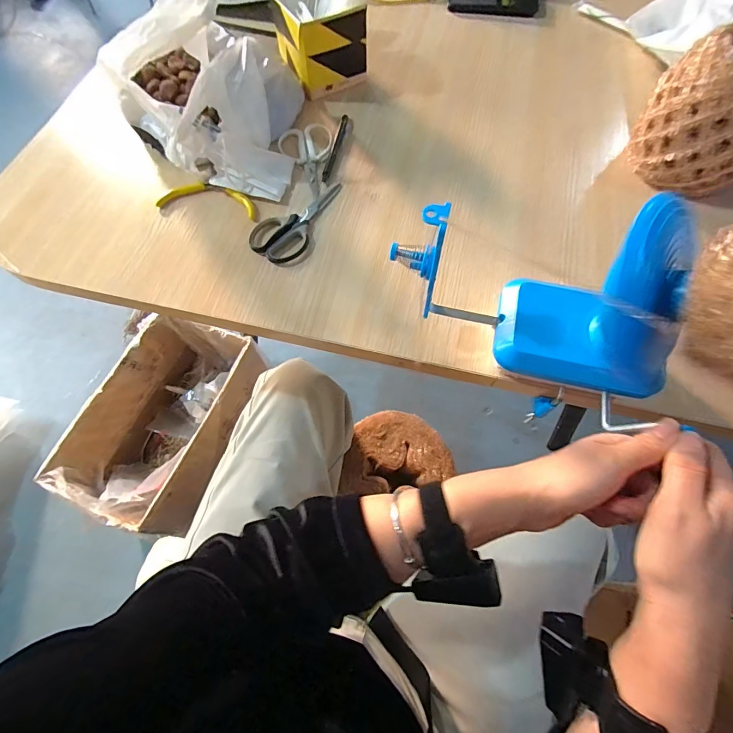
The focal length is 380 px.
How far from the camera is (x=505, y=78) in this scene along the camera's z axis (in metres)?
0.62

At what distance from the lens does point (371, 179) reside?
0.53 meters

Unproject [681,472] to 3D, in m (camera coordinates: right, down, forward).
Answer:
(0.212, 0.071, 0.259)

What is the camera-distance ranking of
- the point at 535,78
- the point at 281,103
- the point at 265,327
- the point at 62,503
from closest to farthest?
1. the point at 265,327
2. the point at 281,103
3. the point at 535,78
4. the point at 62,503

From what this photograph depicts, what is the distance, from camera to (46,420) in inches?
47.19

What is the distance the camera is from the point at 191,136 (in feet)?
1.60

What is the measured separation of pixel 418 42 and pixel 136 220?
562mm

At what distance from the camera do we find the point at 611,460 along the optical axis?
0.27 m

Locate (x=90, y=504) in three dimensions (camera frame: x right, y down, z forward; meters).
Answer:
(-0.518, 0.259, 0.722)

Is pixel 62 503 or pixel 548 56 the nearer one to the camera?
pixel 548 56

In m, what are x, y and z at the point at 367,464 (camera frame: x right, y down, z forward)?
(0.003, 0.243, 0.953)

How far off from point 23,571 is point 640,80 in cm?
168.8

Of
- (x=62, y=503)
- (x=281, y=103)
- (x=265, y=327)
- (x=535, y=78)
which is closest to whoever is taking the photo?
(x=265, y=327)

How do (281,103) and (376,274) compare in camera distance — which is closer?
(376,274)

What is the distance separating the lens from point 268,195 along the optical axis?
50.2 cm

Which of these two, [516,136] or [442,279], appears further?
[516,136]

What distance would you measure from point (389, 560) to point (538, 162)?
0.55 m

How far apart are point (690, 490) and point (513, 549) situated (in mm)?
272

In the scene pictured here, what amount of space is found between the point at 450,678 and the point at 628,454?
1.072 ft

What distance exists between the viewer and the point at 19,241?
49.1cm

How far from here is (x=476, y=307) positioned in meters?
0.43

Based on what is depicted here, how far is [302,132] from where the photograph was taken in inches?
22.04

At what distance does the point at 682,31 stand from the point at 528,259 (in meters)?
0.47
